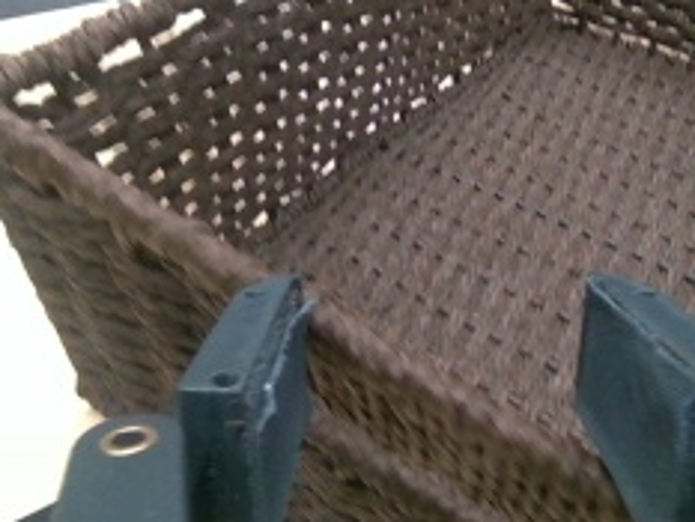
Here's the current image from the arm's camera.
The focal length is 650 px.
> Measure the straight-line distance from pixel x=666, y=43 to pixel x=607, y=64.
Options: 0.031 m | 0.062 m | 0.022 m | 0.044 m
0.044 m
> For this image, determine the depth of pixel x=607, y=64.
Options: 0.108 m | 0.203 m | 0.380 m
0.380 m
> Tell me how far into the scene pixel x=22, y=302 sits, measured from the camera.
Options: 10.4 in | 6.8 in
10.4 in
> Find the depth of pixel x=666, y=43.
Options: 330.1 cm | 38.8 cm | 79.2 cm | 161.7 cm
38.8 cm
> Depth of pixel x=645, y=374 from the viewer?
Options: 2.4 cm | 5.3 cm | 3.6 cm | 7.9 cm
7.9 cm
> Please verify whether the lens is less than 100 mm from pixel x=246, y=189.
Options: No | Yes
No
